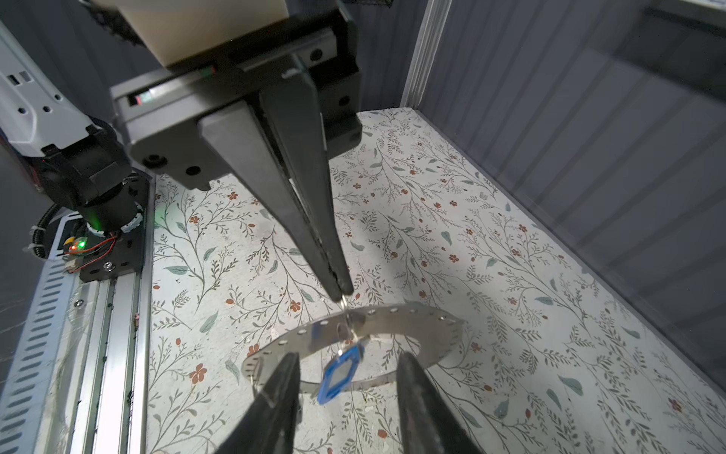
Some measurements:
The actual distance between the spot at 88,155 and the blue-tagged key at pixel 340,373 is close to 39.7 centimetres.
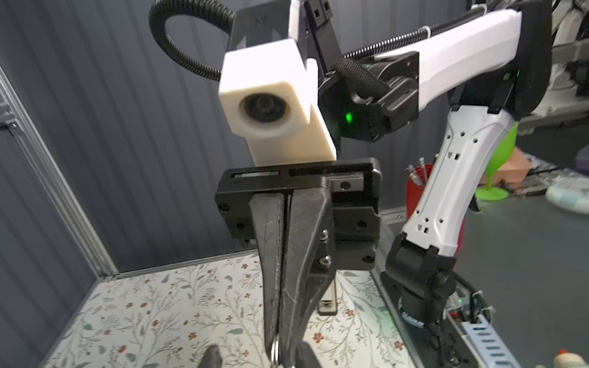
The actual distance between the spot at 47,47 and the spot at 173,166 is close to 34.3 centimetres.
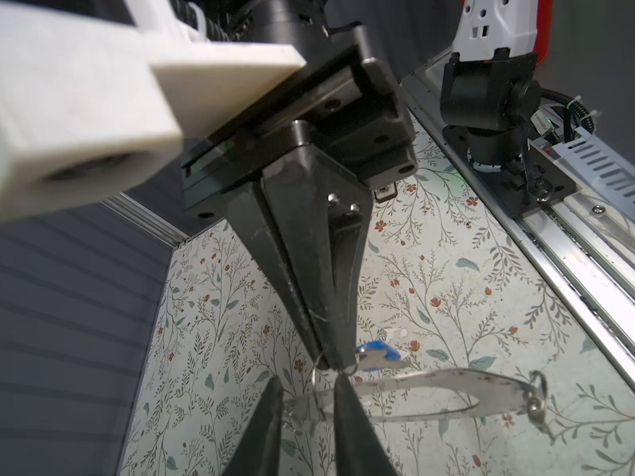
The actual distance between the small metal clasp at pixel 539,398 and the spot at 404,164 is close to 25.6 centimetres.
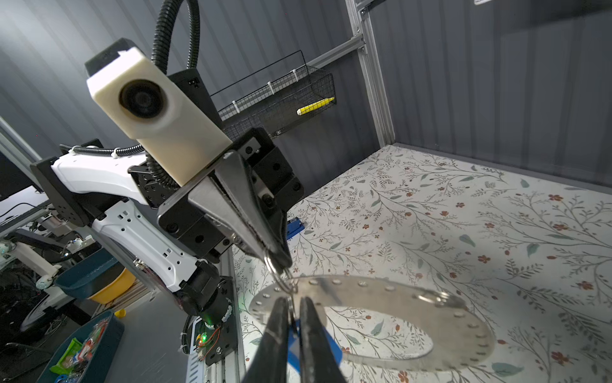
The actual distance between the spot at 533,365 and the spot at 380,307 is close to 31.8 centimetres.
